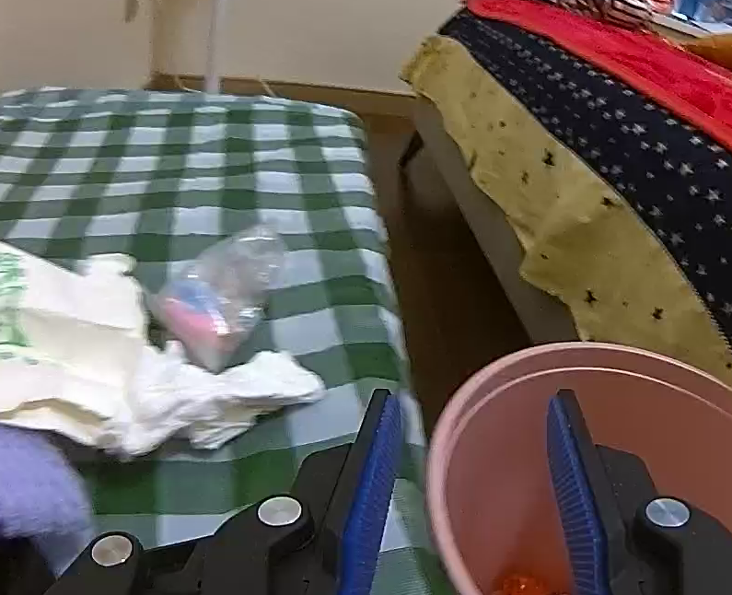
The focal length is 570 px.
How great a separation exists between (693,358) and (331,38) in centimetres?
139.7

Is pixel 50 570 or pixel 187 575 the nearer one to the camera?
pixel 187 575

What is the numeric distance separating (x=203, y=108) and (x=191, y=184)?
0.166 metres

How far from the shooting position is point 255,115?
533 mm

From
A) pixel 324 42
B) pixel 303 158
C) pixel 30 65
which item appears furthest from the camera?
pixel 324 42

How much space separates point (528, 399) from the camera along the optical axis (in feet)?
1.064

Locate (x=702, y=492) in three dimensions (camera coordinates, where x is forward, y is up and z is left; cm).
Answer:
(31.7, -13.7, -22.0)

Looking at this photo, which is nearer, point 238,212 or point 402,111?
point 238,212

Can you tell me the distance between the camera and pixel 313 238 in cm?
36.5

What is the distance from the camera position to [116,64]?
1.123 metres

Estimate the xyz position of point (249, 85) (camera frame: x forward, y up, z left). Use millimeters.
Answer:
(1490, 580, 344)

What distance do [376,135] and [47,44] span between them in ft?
3.086

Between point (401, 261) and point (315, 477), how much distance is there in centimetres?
98.6

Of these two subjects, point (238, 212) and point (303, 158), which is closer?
point (238, 212)

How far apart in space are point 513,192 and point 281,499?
66.5cm

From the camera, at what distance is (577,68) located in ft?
1.871

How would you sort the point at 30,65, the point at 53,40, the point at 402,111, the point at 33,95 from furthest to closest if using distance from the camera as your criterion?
the point at 402,111
the point at 53,40
the point at 30,65
the point at 33,95

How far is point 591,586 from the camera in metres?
0.064

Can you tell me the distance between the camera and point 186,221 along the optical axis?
0.364 meters

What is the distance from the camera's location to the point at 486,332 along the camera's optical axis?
0.915m

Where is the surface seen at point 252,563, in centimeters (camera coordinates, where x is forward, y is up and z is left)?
(7.0, -3.5, 1.6)

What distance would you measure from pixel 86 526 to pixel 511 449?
0.251 meters

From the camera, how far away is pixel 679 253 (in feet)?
1.265
